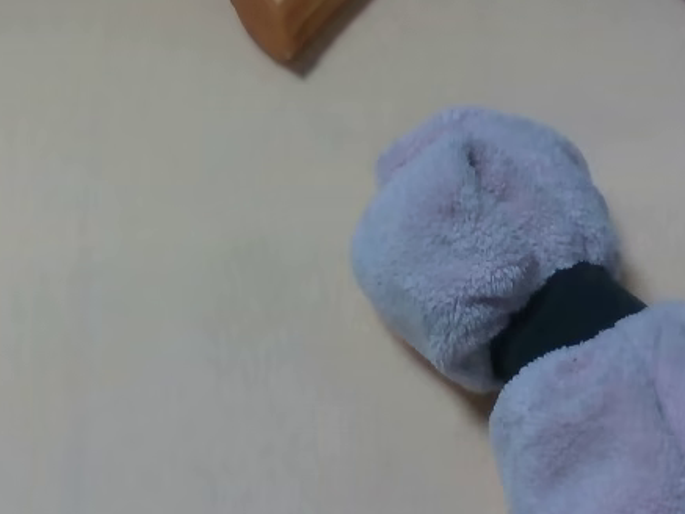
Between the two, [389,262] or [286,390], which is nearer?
[389,262]

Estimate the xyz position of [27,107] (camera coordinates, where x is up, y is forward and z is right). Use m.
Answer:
(0.075, 0.477, -0.159)

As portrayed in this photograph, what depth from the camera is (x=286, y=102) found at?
0.467 meters

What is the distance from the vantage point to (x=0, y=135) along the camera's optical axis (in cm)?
46.8

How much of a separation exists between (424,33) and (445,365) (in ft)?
0.691

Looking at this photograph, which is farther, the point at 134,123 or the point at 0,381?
the point at 134,123

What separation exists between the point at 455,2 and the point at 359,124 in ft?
0.305

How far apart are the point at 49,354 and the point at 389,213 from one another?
0.541 feet

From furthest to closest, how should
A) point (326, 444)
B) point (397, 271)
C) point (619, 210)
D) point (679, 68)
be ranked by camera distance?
point (679, 68) > point (619, 210) > point (326, 444) > point (397, 271)

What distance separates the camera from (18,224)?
17.26 inches

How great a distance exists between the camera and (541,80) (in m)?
0.465

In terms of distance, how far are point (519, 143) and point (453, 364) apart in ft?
0.278

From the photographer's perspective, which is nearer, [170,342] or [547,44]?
[170,342]

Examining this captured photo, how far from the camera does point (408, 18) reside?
0.493m

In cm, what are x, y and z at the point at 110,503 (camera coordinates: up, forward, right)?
(-9.5, 36.5, -8.9)

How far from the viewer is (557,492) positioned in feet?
0.961

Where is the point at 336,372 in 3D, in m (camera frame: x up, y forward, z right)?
(-0.047, 0.388, -0.003)

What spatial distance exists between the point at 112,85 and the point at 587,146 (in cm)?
23.5

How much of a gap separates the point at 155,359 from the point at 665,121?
25.5 centimetres

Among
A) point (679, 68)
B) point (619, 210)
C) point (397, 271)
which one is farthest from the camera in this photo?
point (679, 68)

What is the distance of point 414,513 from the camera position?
14.00 inches

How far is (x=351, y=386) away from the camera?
38.4cm

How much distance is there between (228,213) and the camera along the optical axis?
0.434 metres
